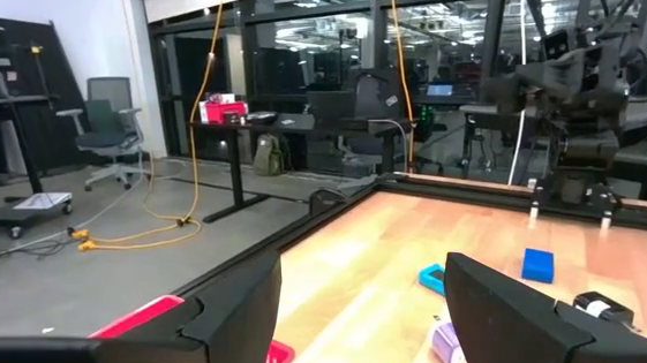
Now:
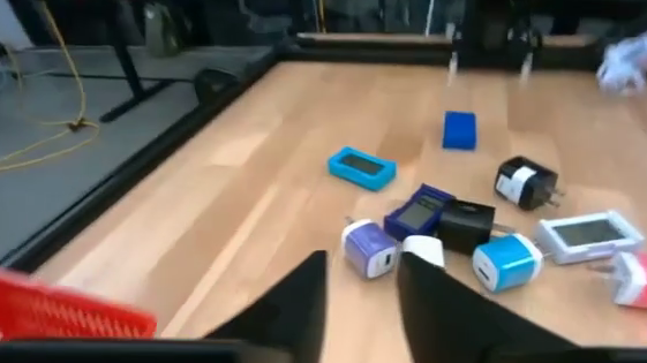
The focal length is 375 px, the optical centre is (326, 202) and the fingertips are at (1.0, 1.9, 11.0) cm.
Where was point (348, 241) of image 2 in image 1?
[436, 333]
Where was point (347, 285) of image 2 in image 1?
out of view
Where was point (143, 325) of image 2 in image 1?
[285, 354]
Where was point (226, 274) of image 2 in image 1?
[330, 346]
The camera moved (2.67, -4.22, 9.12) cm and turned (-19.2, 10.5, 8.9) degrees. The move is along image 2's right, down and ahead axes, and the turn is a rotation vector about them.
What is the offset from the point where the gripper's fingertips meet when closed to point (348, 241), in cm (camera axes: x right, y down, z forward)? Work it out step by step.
In image 1: (436, 333)
Lens distortion: small
With the camera's turn undone = (436, 333) rotated by (19.2, -10.5, -8.9) degrees = (368, 189)
Disparity in y = 189 - 241 = -52 px
Pixels from centre = 189 - 202 = -13 px
Depth = (focal length * move down - pixels from centre * move ahead) / disparity = (375 * (-4.22) - (-13) * 9.12) / (-52) = (-1582.5 - (-118.56)) / (-52) = -1463.94 / (-52) = 28.2 cm
Right of the camera = (x - centre x) * depth / focal length = (348 - 326) * 28.2 / 375 = 1.7 cm
Down from the camera = (y - centre y) * depth / focal length = (241 - 202) * 28.2 / 375 = 2.9 cm
Offset = (right, down, depth) - fingertips = (1.7, 2.9, 28.2) - (1.0, 1.9, 11.0) = (0.7, 1.0, 17.2) cm
Would closing now pinch that exact spot? no
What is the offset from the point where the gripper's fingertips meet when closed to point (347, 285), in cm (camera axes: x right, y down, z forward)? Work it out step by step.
In image 1: out of view, so can't triangulate
Depth ≈ 28.1 cm
Right of the camera = (x - centre x) * depth / focal length = (347 - 326) * 28.1 / 375 = 1.6 cm
Down from the camera = (y - centre y) * depth / focal length = (285 - 202) * 28.1 / 375 = 6.2 cm
Offset = (right, down, depth) - fingertips = (1.6, 6.2, 28.1) - (1.0, 1.9, 11.0) = (0.6, 4.3, 17.1) cm
Would closing now pinch that exact spot? no
